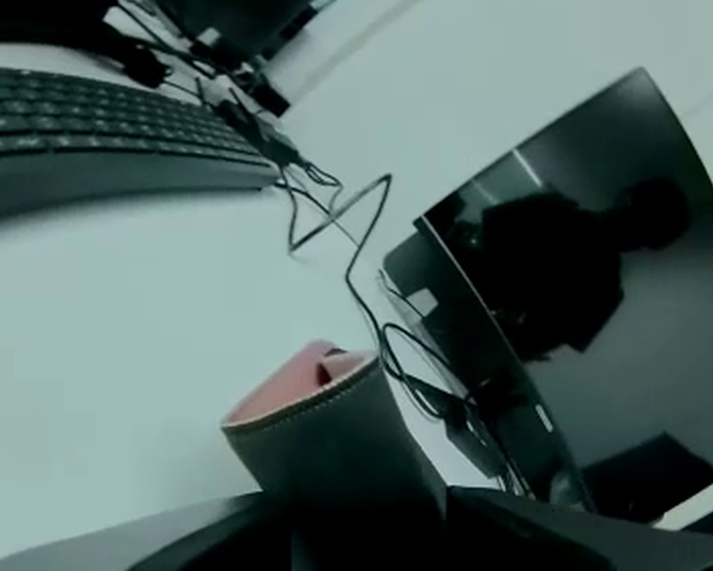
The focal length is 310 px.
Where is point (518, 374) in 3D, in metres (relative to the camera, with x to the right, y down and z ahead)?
(0.207, 0.107, 0.351)

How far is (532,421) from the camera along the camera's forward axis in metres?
0.433

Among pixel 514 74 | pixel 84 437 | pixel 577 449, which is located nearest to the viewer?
pixel 84 437

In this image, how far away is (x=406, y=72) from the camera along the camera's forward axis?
539 mm

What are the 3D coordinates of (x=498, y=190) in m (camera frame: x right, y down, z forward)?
(0.161, -0.113, 0.338)

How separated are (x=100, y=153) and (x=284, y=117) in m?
0.536

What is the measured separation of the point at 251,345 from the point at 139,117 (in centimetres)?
18.8

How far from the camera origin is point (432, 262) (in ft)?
1.516

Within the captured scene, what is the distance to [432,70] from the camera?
0.528m

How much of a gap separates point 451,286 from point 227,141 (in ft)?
1.147

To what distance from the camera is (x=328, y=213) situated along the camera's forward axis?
48.2 centimetres

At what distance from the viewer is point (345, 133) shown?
0.583 meters

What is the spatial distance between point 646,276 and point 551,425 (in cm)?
22.8

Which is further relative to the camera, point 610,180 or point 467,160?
point 467,160

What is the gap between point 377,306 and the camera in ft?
1.363

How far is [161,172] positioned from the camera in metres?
0.191

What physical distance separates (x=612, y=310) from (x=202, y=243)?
0.432 metres

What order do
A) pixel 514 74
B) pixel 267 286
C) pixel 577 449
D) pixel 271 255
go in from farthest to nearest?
pixel 514 74 → pixel 577 449 → pixel 271 255 → pixel 267 286

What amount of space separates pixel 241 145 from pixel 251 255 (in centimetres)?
14.7

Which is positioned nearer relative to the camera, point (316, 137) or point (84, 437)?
point (84, 437)

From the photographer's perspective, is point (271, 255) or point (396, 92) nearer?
point (271, 255)

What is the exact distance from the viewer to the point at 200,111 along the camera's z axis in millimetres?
303

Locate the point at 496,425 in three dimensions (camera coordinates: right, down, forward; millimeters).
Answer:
(236, 228, 451)
